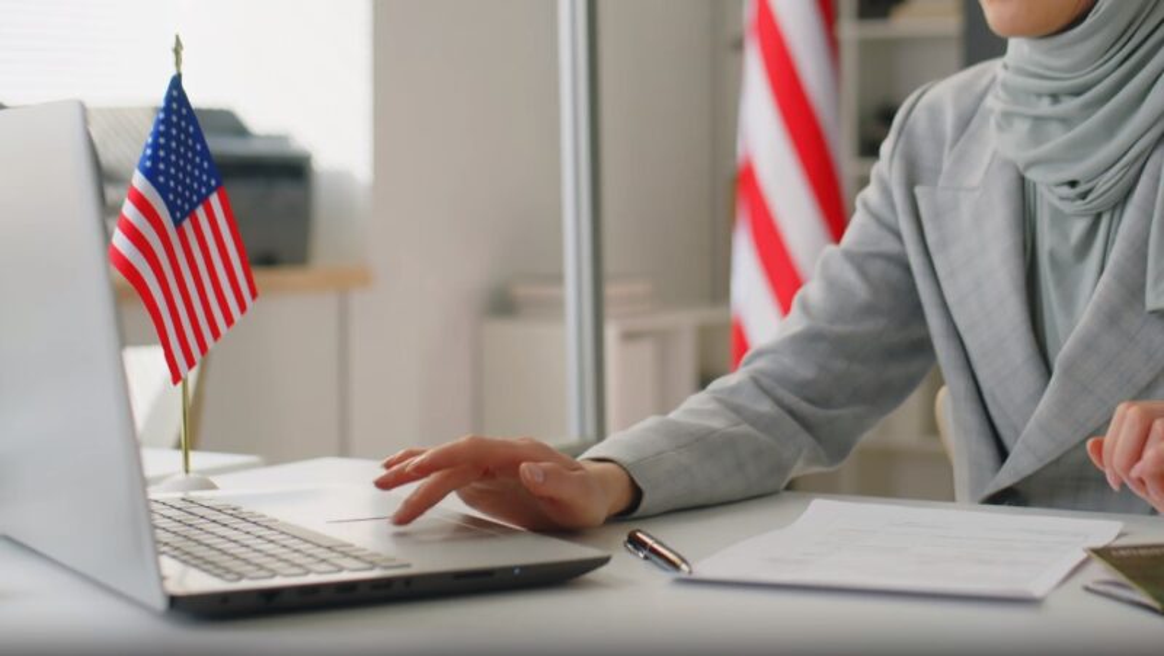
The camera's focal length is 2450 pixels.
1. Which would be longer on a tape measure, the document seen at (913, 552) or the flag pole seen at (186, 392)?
the flag pole
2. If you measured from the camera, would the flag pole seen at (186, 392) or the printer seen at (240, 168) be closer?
the flag pole
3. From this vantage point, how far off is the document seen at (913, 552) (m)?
1.57 m
